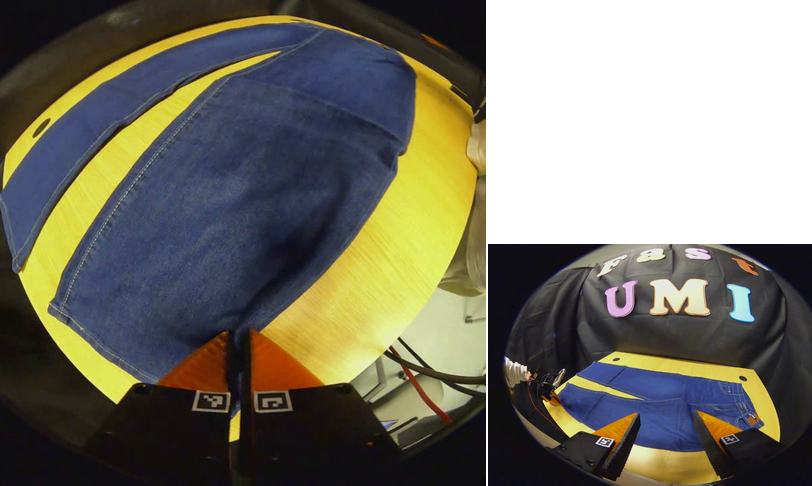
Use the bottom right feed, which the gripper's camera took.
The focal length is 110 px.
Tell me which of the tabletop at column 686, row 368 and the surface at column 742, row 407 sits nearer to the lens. The surface at column 742, row 407.
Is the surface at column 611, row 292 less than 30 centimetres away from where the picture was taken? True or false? False.
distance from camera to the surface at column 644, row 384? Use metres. Approximately 0.49 metres.
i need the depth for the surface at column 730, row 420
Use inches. Approximately 10 inches.
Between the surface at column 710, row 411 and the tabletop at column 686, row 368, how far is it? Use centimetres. Approximately 34 centimetres.
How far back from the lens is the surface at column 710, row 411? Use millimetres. Approximately 310 millimetres.
